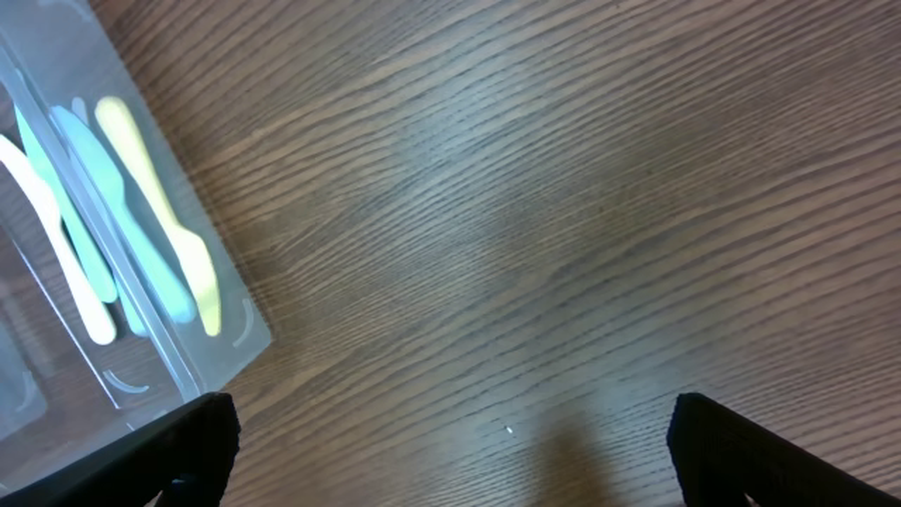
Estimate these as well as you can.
What does the arm have to do, in the gripper's frame, to bring its fingertips to the yellow knife at pixel column 114, row 114, in meters? No need to be exact.
Answer: 0.22 m left, then 0.03 m up, then 0.24 m forward
How far does the arm still need to advance before the fingertips are even with the white plastic utensil at pixel column 92, row 310, in meters? No need to be exact.
Answer: ~0.22 m
how far away is the light blue knife at pixel column 176, row 302 from the camera in this shot
(in meters) No need to be exact.
Answer: ~0.33 m
Is the light blue knife at pixel column 176, row 302 on the gripper's right or left side?
Answer: left
Would you need to slide right to line up with the white plastic utensil at pixel column 92, row 310?
Answer: no
